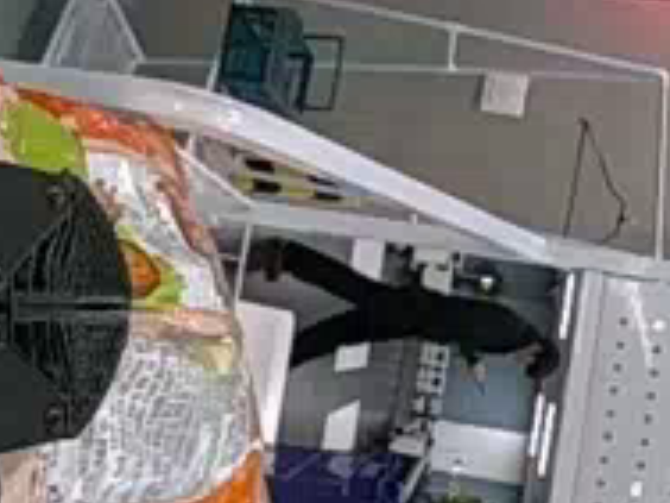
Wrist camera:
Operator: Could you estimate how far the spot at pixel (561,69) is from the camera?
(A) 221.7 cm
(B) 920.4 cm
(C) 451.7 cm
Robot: A
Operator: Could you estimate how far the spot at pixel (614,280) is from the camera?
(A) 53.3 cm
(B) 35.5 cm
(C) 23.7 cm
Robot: A
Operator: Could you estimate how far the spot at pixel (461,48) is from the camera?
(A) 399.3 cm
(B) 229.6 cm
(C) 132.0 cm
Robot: B
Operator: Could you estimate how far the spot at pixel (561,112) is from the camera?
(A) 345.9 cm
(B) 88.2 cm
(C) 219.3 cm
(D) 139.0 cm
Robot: C
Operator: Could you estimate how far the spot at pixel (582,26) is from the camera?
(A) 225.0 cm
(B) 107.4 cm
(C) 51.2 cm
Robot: A
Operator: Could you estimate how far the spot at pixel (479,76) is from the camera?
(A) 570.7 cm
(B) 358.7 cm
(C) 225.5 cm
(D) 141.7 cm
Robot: C
